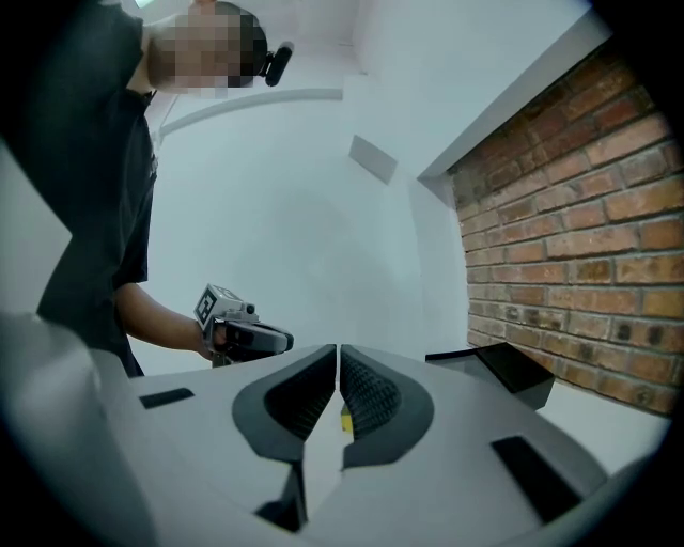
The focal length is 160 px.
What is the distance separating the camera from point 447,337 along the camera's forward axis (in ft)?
1.736

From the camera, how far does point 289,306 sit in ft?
2.040

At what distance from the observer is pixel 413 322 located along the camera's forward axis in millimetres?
588

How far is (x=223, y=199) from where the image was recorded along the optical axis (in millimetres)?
609

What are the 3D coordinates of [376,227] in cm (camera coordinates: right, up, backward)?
(16.0, 19.0, -68.9)

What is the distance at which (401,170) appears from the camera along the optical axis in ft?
1.860

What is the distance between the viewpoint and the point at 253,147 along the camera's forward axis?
0.642 m

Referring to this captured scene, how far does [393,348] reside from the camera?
2.168 feet

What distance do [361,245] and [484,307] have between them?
1.725 feet

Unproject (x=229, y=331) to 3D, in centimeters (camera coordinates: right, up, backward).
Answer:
(-18.0, -10.0, -22.1)

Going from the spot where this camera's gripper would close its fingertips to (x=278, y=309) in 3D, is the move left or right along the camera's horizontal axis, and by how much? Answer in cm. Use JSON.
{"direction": "left", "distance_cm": 24.2}

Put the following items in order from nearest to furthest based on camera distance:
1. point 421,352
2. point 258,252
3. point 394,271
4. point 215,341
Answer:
point 215,341
point 421,352
point 258,252
point 394,271

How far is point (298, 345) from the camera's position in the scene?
0.614m

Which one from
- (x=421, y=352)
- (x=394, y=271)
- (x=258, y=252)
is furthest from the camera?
(x=394, y=271)

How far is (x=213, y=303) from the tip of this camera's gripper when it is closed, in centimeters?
24.2

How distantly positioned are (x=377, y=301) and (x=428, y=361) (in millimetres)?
326

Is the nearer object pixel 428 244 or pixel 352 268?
pixel 428 244

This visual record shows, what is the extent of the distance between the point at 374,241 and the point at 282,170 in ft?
1.763

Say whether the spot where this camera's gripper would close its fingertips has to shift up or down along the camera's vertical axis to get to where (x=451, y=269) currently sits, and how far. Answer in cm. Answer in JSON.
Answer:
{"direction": "up", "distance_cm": 5.4}

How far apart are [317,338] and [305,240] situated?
40.3 centimetres

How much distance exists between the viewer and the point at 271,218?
0.636 m

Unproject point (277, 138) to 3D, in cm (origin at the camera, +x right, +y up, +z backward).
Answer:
(-32.4, 67.7, -66.1)

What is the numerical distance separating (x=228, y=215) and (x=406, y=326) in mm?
918

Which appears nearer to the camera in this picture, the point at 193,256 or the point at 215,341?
the point at 215,341

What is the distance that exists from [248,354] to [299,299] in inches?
16.16

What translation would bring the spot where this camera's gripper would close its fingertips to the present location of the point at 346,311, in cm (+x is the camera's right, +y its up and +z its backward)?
(3.3, -11.8, -54.3)
